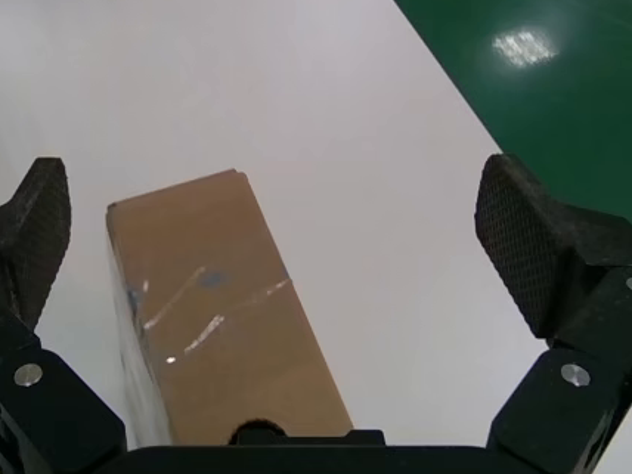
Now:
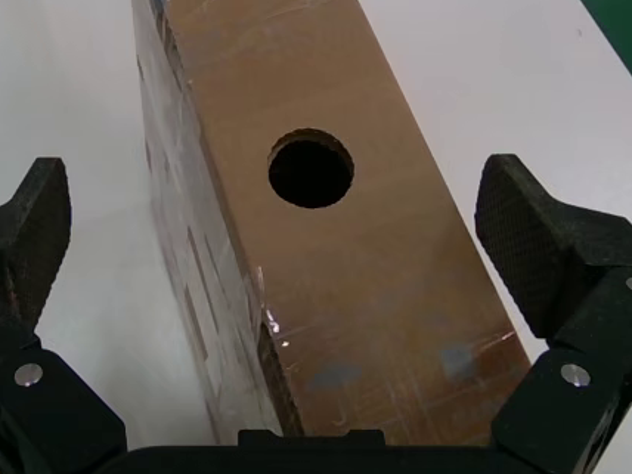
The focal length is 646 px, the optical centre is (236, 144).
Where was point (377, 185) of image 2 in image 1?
hidden
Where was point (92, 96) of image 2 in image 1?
[71, 277]
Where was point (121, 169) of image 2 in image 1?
[99, 348]
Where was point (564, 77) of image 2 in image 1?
hidden
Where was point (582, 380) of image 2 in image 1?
on the gripper
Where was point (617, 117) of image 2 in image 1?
hidden
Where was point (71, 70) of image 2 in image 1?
hidden
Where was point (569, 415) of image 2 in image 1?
on the gripper
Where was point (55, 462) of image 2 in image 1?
on the gripper
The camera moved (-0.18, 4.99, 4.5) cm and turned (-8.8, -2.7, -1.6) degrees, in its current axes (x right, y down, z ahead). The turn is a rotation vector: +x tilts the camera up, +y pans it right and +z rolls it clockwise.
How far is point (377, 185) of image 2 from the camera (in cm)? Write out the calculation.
Match in image 1: hidden, so can't triangulate
Depth ~ 14.3 cm
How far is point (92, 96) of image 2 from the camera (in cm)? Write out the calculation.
Match in image 1: (71, 277)
Lens distortion: small
With the camera's turn undone = (71, 277) rotated by (8.8, 2.7, 1.6) degrees = (104, 171)
Shift in y = 171 - 96 = 75 px
Pixels from centre = 171 - 144 = 27 px
Depth = (focal length * move down - pixels from centre * move ahead) / shift = (646 * 4.99 - 27 * 4.5) / 75 = (3223.54 - 121.5) / 75 = 3102.04 / 75 = 41.4 cm
